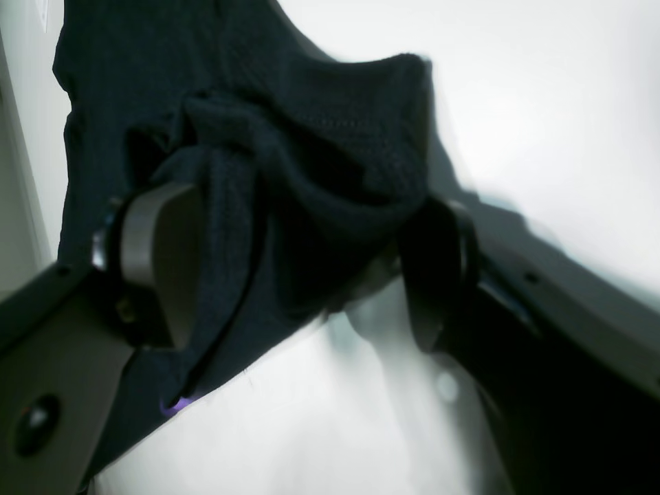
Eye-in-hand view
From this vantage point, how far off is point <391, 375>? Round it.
About 13 centimeters
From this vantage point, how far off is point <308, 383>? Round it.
About 16 centimeters
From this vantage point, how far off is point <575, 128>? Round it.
About 9 centimeters
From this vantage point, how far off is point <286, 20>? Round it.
About 14 centimeters
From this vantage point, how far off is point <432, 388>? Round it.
About 12 centimeters
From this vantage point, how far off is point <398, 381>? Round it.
About 13 centimeters
